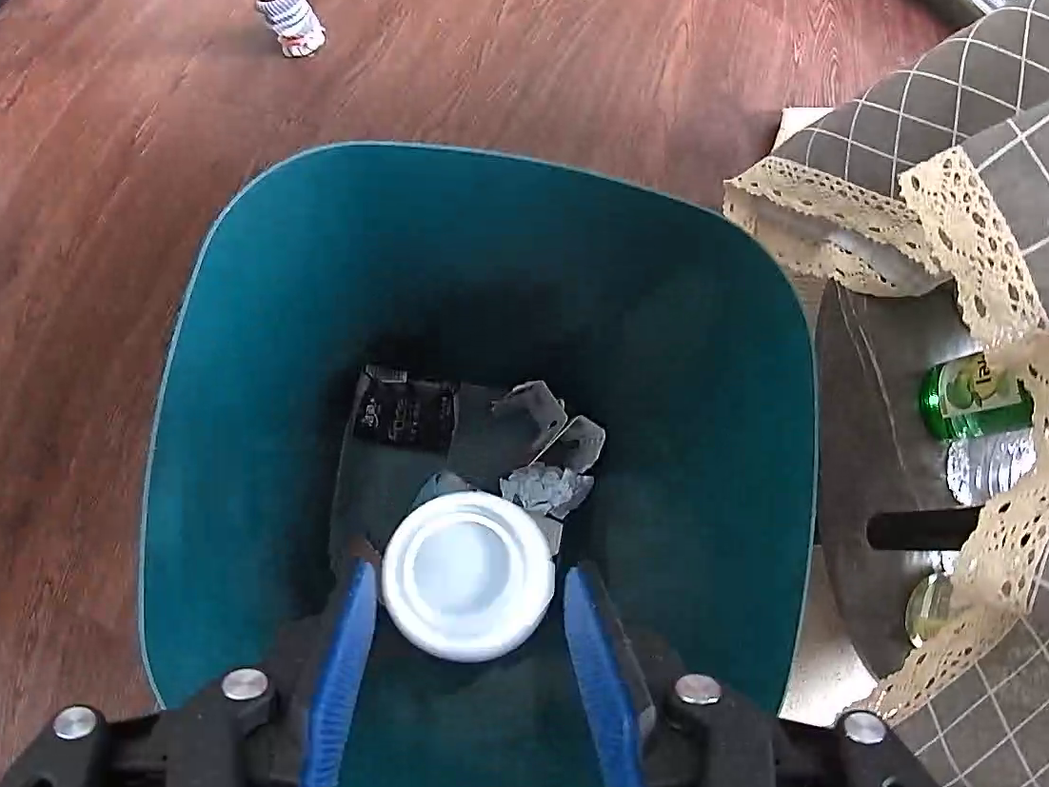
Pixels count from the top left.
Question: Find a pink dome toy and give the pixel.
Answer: No pink dome toy visible

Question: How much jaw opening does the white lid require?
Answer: 3.8 centimeters

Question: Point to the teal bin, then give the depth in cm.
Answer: (241, 328), 21.3 centimeters

